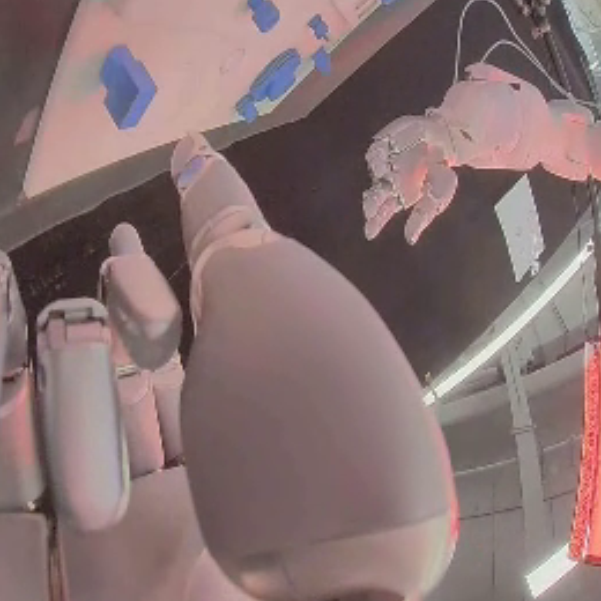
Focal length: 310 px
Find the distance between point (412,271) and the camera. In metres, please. Roughly 1.159 metres from the viewpoint.
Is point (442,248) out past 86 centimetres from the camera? yes
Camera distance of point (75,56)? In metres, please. Roughly 0.085 metres.
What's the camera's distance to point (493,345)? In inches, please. Looks like 90.5 inches.
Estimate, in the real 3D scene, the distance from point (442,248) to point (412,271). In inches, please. The distance is about 5.6 inches.
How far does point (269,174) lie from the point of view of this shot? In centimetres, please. The depth is 103.6 centimetres.
